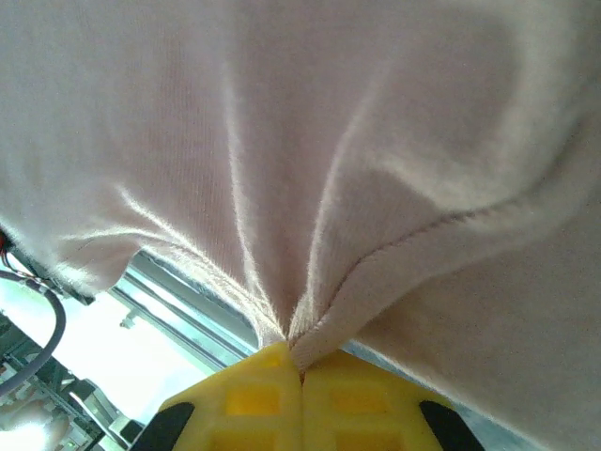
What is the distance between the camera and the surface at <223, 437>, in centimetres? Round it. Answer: about 6cm
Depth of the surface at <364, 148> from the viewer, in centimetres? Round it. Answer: about 8cm
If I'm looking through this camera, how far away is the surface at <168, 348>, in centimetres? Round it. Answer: about 23cm
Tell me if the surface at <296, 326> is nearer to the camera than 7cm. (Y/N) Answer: N
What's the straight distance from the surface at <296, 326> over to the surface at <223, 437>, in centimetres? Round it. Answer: about 4cm
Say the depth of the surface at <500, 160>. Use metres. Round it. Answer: about 0.07m
